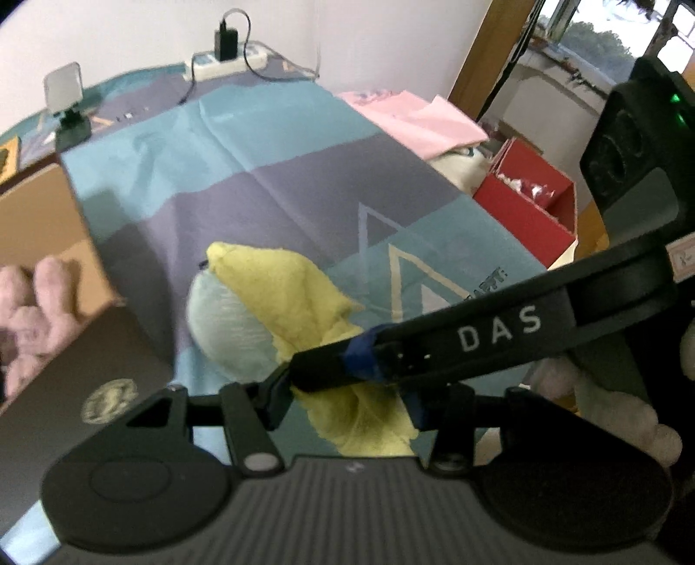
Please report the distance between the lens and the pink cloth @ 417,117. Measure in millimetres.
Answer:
About 695 mm
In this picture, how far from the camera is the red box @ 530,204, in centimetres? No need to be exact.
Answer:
About 45 cm
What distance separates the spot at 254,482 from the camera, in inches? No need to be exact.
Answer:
About 2 in
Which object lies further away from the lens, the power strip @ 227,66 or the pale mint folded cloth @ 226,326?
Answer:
The power strip
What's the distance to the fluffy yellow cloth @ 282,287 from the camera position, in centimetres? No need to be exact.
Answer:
About 14 cm
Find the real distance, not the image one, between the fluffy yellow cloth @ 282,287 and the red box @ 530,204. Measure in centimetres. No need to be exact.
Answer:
About 45 cm
